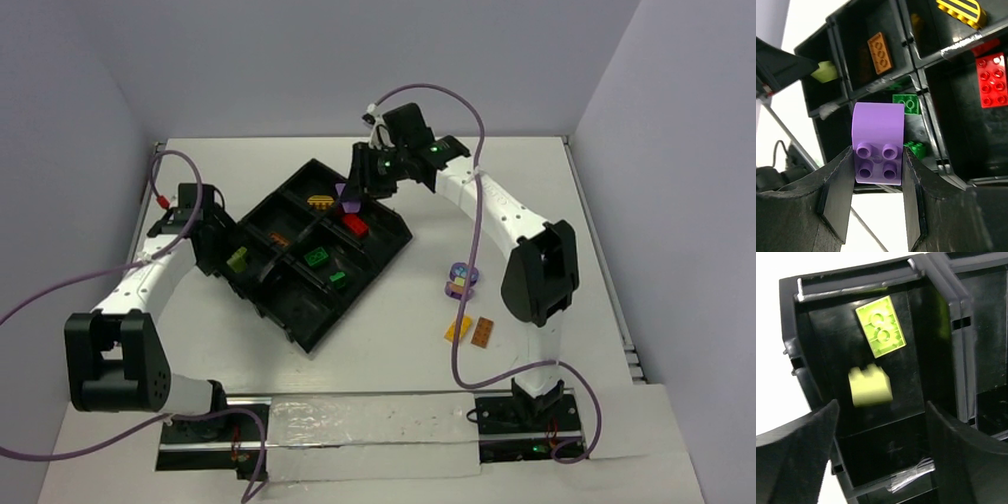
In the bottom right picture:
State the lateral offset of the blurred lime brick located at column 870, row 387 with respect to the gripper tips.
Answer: 0.9 centimeters to the left
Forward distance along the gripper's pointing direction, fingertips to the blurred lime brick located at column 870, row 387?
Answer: 2.0 centimeters
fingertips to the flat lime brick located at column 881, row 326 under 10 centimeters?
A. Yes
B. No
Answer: A. Yes
